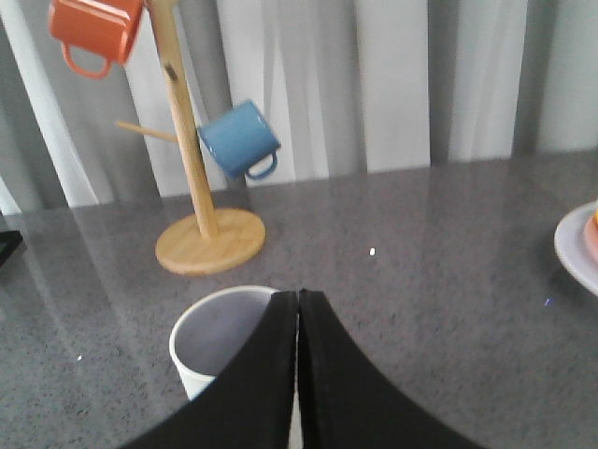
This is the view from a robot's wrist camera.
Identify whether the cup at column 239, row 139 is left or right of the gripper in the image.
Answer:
left
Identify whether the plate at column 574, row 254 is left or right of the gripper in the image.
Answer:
right
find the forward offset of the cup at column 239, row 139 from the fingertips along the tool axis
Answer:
37.2 centimeters
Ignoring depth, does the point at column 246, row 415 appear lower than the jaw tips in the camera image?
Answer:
yes
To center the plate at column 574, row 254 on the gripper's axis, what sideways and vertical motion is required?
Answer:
right 24.6 centimeters, down 10.7 centimeters
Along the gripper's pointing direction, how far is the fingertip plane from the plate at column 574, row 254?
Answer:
27.1 centimeters
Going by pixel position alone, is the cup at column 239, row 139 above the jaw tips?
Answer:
yes
